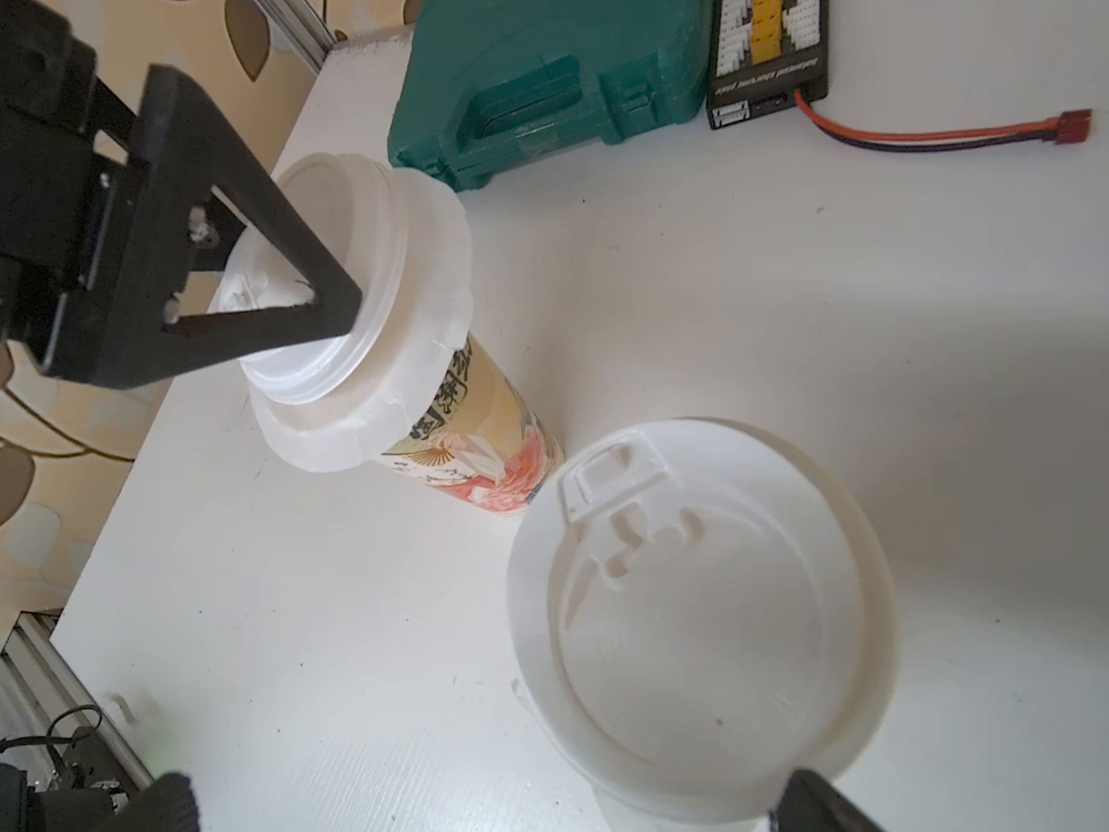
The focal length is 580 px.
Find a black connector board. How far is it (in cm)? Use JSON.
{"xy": [770, 43], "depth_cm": 35.7}
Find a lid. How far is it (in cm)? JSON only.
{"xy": [701, 601], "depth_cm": 13.3}
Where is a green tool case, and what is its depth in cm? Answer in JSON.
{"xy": [552, 58], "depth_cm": 41.1}
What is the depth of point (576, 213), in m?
0.422
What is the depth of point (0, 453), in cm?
61.6
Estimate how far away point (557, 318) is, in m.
0.402
